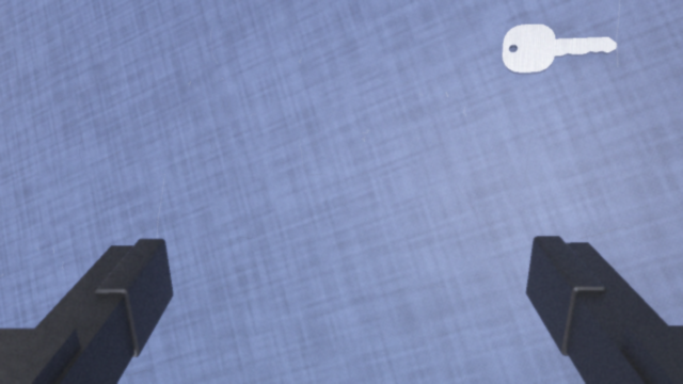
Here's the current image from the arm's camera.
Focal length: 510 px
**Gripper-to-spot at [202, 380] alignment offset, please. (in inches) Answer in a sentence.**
Lining the jaws up with the spot at [202, 380] requires a translation of 2.9 inches to the left and 4.3 inches down.

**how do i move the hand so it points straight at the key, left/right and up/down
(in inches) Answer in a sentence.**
For a straight-on approach to the key, shift the end effector 3.4 inches to the right and 1.9 inches up.

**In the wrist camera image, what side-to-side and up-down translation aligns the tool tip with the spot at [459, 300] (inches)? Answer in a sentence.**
Pointing the fingers straight at the spot at [459, 300] calls for a shift of 1.9 inches to the right and 2.1 inches down.

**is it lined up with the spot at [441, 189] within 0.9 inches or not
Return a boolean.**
false

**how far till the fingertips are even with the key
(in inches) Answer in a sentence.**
Along the gripper's pointing direction, the key lies ahead of the fingertips by 4.0 inches.

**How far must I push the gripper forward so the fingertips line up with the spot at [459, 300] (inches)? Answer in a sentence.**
The remaining forward travel before the fingers are even with the spot at [459, 300] is 2.5 inches.

